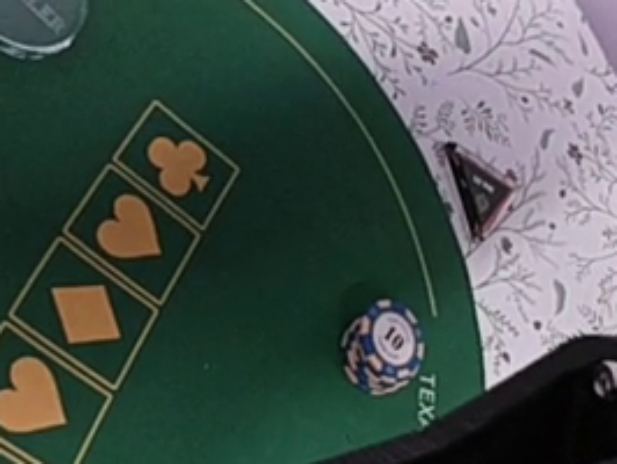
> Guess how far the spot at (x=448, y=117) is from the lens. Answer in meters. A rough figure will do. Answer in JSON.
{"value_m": 0.52}
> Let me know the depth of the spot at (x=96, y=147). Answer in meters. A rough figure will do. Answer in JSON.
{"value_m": 0.35}
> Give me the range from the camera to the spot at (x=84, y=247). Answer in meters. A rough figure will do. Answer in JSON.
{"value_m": 0.34}
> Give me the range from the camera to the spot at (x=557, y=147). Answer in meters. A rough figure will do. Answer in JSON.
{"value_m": 0.59}
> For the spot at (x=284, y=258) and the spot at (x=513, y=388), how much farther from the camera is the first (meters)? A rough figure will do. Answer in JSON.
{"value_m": 0.28}
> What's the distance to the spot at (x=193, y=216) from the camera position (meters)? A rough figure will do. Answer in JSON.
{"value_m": 0.37}
